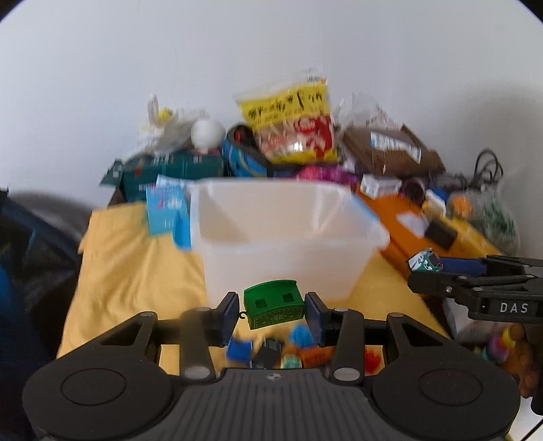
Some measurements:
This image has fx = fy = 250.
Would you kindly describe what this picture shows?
A black two-fingered gripper holds a small green item above a light wooden surface, with a white open box, scattered colourful pieces and assorted clutter beyond it.
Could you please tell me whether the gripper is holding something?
Yes, the gripper is holding a small green object between its fingertips.
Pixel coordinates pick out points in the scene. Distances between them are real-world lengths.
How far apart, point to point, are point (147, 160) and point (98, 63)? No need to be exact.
14 in
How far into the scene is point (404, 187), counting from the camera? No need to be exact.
24 in
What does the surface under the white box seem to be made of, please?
It seems to be made of light-coloured wood.
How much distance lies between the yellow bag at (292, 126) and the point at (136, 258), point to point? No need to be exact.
20 in
